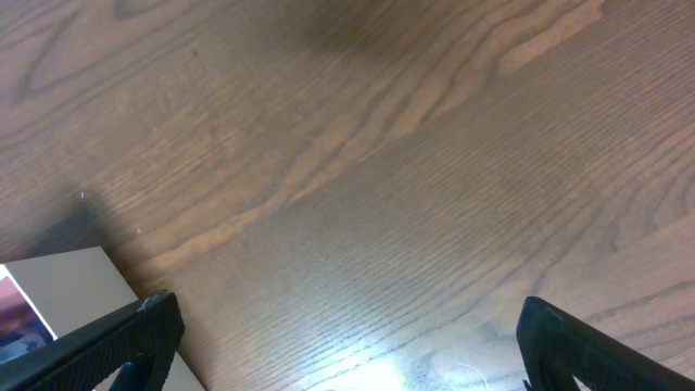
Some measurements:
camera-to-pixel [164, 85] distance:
34.8 centimeters
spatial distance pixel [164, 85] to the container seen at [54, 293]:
20.7 centimeters
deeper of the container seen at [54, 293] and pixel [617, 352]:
the container seen at [54, 293]
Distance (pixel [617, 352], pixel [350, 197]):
26.8 centimeters
